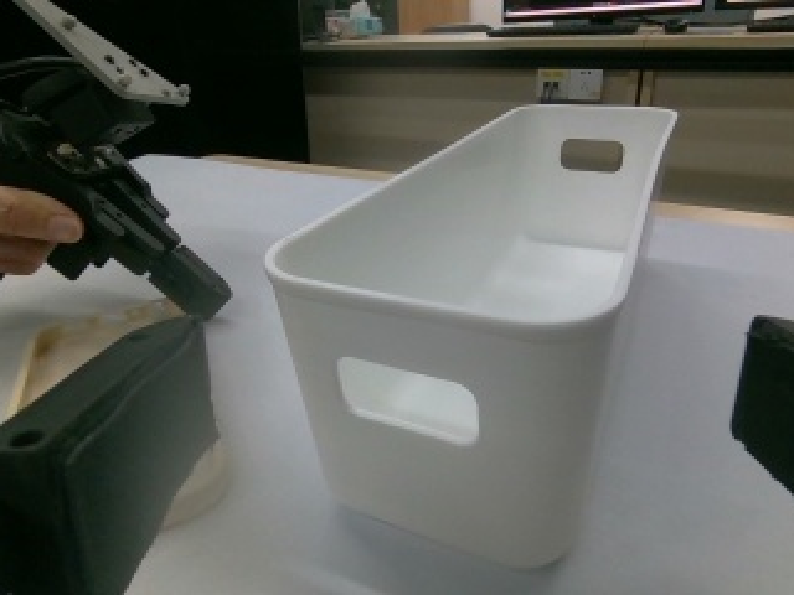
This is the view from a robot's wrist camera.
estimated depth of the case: 12 inches.
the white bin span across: 4 inches.
